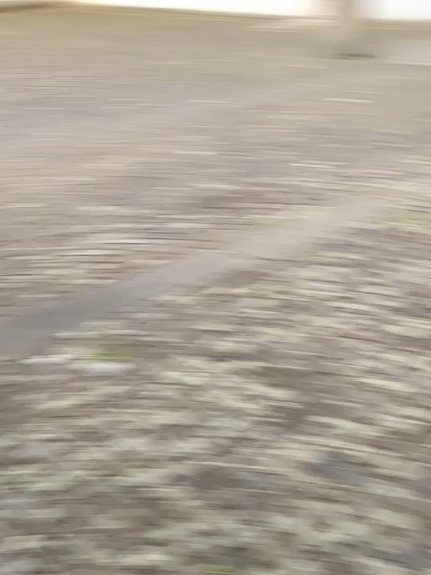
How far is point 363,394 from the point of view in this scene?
3286mm

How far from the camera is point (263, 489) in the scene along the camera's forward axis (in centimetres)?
276

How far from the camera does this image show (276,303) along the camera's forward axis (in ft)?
13.5

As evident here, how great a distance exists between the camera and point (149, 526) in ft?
8.58

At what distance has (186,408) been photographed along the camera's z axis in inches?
128

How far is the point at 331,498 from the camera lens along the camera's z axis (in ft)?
8.86

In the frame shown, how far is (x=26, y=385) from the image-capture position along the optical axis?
3.48 metres

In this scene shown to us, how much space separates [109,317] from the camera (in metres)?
4.09

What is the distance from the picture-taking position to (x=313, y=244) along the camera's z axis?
4.82 m
